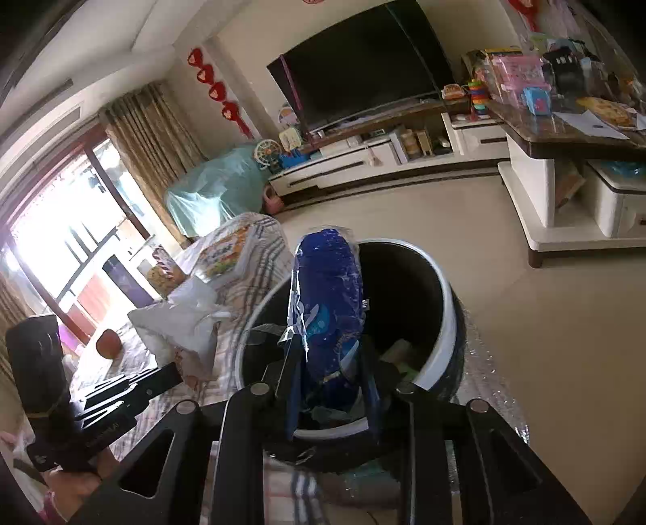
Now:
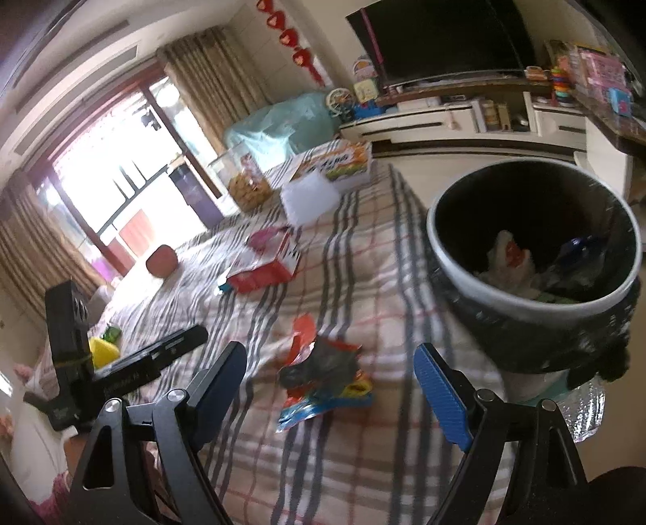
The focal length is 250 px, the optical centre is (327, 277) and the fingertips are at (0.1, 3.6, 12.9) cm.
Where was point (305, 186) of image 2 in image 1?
[183, 295]
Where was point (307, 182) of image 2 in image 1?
[185, 289]
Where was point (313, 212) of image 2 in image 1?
[186, 320]
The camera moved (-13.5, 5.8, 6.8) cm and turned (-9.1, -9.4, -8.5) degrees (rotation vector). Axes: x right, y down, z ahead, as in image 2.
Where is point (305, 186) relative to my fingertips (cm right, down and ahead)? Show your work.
Match in image 1: (183, 295)
Lens distortion: too large to triangulate
Depth ≈ 30.3 cm
Right of the camera ≈ -2.8 cm
Down from the camera ≈ -11.6 cm
From the fingertips = (right, down, depth) − fingertips = (-2.8, -11.6, 30.3) − (0.1, 3.6, 12.9) = (-2.9, -15.2, 17.4) cm
Between the fingers? no
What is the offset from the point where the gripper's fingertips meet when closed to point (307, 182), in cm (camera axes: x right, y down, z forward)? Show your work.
Match in image 1: (185, 289)
Lens distortion: too large to triangulate
Depth ≈ 30.5 cm
Right of the camera ≈ -2.5 cm
Down from the camera ≈ -12.3 cm
From the fingertips = (right, down, depth) − fingertips = (-2.5, -12.3, 30.5) − (0.1, 3.6, 12.9) = (-2.6, -15.9, 17.6) cm
Between the fingers? no
